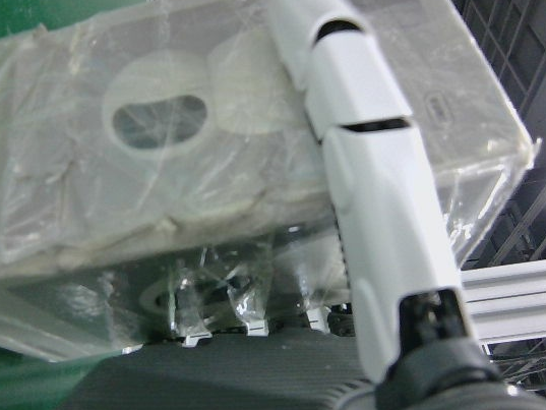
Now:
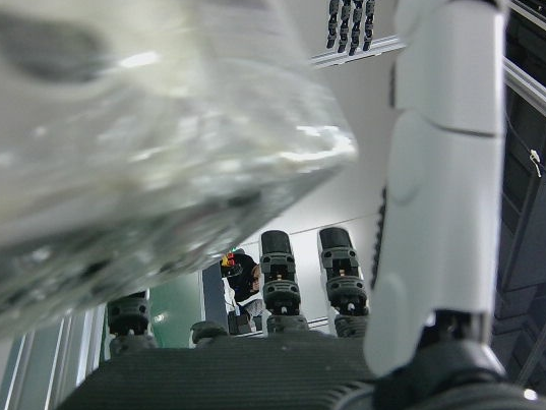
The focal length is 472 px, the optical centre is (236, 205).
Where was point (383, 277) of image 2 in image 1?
on the gripper
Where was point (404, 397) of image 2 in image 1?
on the gripper
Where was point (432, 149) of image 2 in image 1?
moved
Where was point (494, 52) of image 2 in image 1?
moved
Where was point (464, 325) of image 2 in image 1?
on the gripper
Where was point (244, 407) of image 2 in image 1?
on the gripper
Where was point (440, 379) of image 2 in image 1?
on the gripper
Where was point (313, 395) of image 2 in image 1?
on the gripper
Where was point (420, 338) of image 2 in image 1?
on the gripper
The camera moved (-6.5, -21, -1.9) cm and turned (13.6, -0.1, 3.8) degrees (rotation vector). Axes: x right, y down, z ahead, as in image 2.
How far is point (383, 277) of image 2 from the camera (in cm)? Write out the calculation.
Match in image 1: it moves with the camera, so can't triangulate
Depth ≈ 7.7 cm
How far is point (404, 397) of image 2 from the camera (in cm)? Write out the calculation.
Match in image 1: it moves with the camera, so can't triangulate
Depth ≈ 7.2 cm
